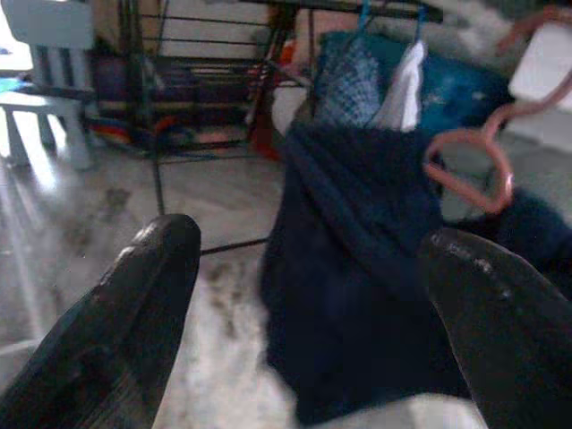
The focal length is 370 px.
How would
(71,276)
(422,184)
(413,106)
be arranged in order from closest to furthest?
(422,184), (413,106), (71,276)

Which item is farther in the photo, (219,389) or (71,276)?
(71,276)

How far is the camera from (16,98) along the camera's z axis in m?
1.44

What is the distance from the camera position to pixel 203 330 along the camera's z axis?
1017 millimetres

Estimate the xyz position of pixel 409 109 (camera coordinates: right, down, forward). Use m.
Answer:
(0.239, -0.202, 0.700)

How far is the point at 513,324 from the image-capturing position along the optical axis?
6.5 cm

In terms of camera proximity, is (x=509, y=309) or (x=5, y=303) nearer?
(x=509, y=309)

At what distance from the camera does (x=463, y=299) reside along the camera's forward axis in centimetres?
8.1

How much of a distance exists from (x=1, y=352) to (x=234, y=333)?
521mm

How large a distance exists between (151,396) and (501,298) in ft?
0.23

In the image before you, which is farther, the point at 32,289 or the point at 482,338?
the point at 32,289

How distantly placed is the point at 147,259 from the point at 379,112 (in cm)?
67.2

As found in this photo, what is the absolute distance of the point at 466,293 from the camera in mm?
79

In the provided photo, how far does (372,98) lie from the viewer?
65.5cm

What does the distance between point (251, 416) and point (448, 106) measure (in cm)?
95.0

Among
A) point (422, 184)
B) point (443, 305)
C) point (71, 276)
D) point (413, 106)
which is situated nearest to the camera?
point (443, 305)

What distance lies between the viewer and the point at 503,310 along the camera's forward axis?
67 mm

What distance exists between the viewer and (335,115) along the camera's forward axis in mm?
657

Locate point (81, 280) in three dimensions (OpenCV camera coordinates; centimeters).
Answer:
(-61.6, 19.9, 109.3)

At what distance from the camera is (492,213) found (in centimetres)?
24.9

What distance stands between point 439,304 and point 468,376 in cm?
1.8

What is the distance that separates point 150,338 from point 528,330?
2.66 inches

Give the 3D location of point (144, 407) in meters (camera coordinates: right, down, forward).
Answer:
(-0.027, 0.037, 0.069)
